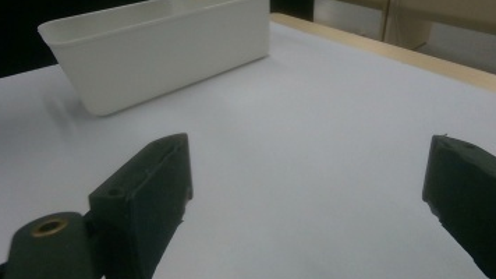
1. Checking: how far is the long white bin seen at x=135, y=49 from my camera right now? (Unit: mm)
339 mm
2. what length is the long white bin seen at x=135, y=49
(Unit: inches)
10.2 in
